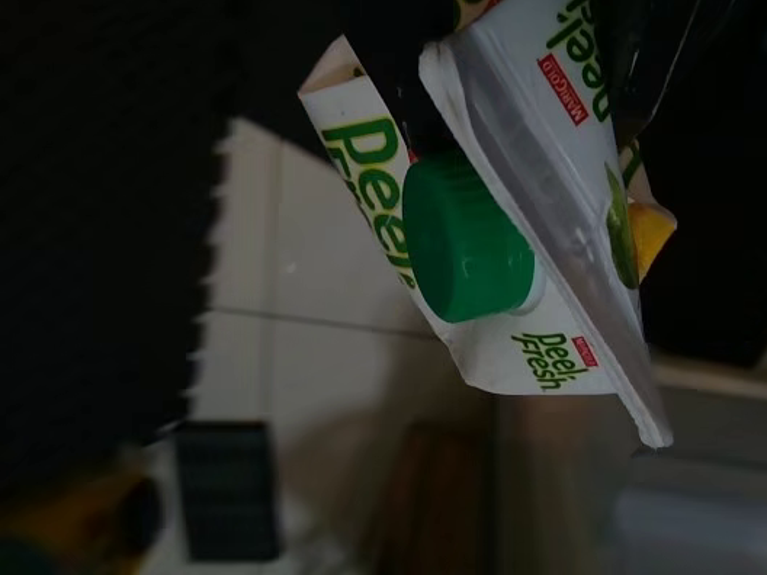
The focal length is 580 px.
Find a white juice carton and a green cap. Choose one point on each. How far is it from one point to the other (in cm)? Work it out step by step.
White juice carton: pixel (509, 154), depth ≈ 6.8 cm
Green cap: pixel (462, 240), depth ≈ 7.7 cm
Difference in the image plane ≈ 1.2 cm
Depth difference = 7.7 - 6.8 = 0.9 cm
Straight-line distance = sqrt(difference in the image plane^2 + depth difference^2) = sqrt(1.2^2 + 0.9^2) = 1.5 cm
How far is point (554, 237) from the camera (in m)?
0.071
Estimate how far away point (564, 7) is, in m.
0.076
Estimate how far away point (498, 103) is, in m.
0.067
